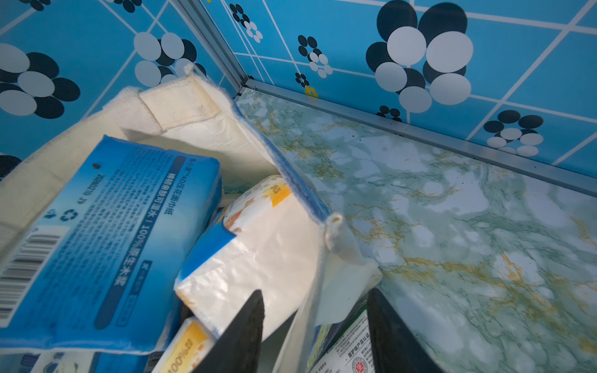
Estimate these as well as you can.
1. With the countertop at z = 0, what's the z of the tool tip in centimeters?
The drop is 24.9 cm.
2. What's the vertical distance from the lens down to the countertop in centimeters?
It's 35.4 cm up.
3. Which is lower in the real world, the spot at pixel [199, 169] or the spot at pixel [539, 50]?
It's the spot at pixel [539, 50].
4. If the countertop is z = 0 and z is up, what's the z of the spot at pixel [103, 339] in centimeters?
It's 24.7 cm up.
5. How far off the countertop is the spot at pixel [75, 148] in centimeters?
Its height is 25.7 cm.
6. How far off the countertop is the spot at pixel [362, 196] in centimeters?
Its height is 0.0 cm.
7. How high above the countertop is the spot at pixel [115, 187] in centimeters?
It's 25.3 cm up.
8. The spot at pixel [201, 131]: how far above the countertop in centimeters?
Its height is 23.1 cm.
